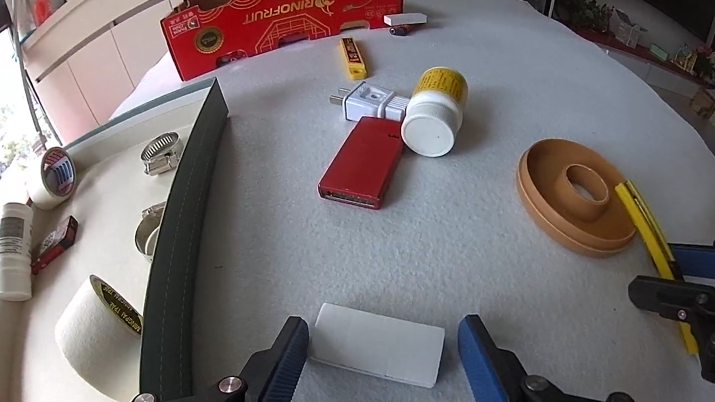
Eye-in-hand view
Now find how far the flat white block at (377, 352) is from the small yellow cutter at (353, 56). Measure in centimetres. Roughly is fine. 26cm
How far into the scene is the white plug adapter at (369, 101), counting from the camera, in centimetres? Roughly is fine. 19cm
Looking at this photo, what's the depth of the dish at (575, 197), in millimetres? 145mm
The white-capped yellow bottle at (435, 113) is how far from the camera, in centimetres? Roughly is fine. 16cm
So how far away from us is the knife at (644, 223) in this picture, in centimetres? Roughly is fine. 13cm
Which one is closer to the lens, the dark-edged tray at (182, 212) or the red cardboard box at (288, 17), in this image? The dark-edged tray
